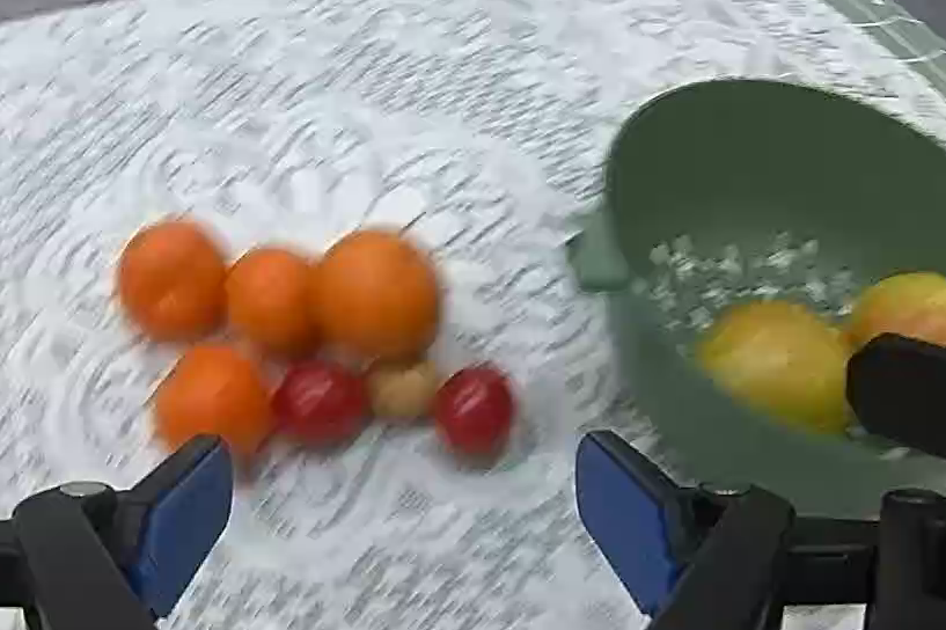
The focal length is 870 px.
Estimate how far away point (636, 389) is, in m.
0.281
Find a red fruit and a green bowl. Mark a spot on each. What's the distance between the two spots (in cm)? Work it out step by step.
Red fruit: at (317, 403), depth ≈ 29.1 cm
Green bowl: at (735, 189), depth ≈ 36.9 cm
Offset in the image plane ≈ 19.6 cm
Depth offset = 36.9 - 29.1 = 7.8 cm
Distance = sqrt(offset in the image plane^2 + depth offset^2) = sqrt(19.6^2 + 7.8^2) = 21.1 cm
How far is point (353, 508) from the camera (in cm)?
28.5
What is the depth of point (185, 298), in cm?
31.1
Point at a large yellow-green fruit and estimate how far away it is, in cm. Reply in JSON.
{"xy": [922, 303], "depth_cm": 28.7}
